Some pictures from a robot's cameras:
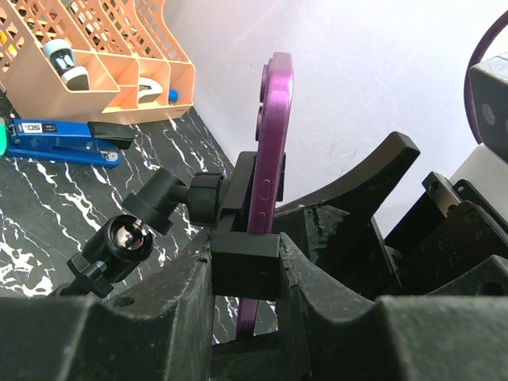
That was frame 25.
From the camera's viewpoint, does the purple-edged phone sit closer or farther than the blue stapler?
Closer

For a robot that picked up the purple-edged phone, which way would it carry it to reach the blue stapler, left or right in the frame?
Left

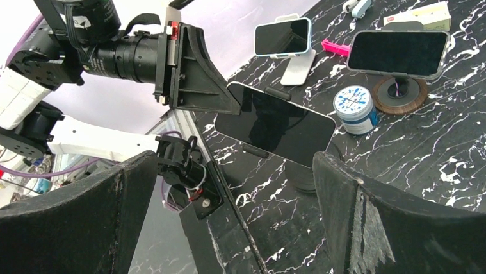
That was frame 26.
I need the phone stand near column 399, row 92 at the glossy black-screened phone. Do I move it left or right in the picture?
Left

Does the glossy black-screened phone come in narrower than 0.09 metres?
Yes

